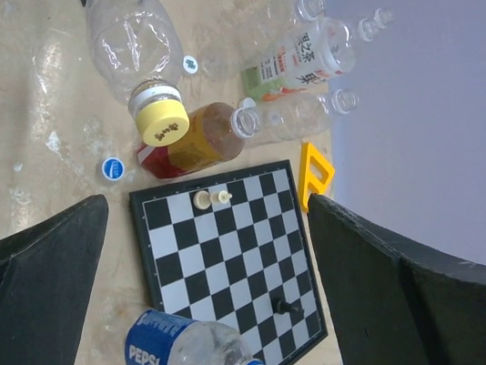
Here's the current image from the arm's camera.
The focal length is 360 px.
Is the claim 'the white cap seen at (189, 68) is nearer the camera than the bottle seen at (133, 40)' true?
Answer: no
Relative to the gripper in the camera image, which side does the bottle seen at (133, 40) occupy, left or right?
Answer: left
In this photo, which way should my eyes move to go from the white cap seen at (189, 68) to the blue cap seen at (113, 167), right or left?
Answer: left
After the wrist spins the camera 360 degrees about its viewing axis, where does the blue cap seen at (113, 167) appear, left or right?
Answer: left
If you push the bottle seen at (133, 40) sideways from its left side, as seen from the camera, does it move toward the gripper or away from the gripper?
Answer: toward the gripper
